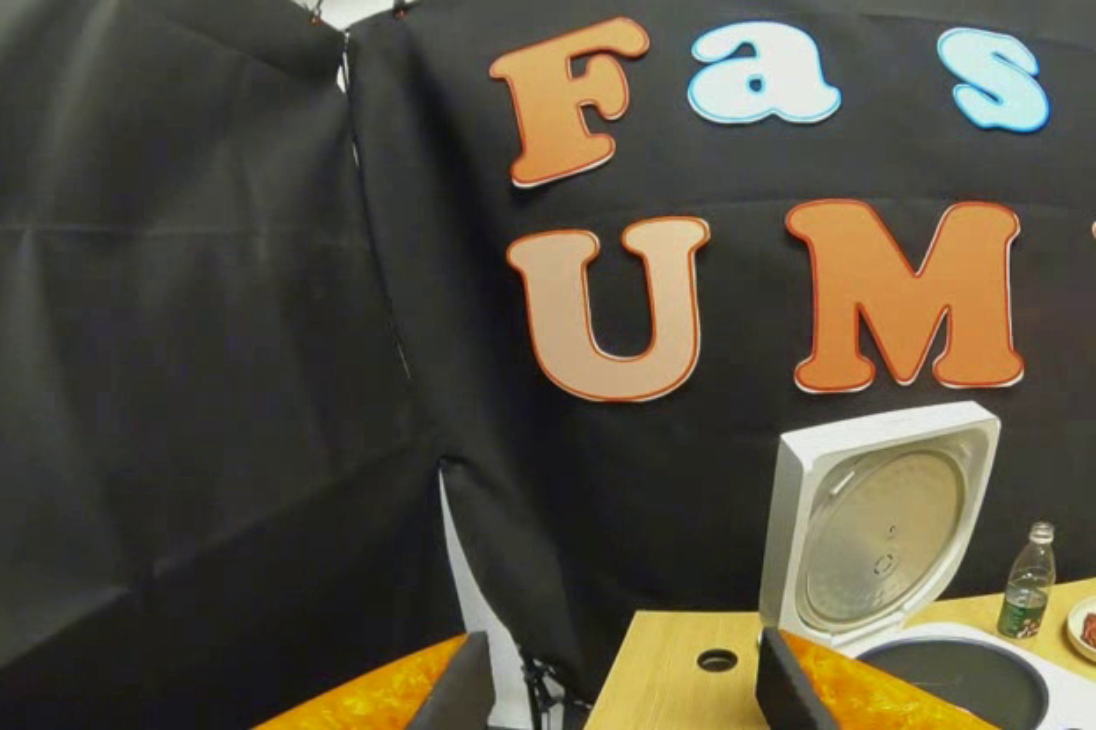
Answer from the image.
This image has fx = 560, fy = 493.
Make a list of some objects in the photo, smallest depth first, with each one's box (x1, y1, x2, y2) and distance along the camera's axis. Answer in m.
1. clear plastic bottle: [996, 522, 1056, 640], 0.522 m
2. blue letter: [938, 28, 1050, 132], 0.594 m
3. blue letter: [688, 21, 841, 125], 0.694 m
4. orange letter: [786, 199, 1024, 392], 0.729 m
5. orange letter: [489, 16, 649, 188], 0.785 m
6. orange letter: [507, 216, 711, 401], 0.874 m

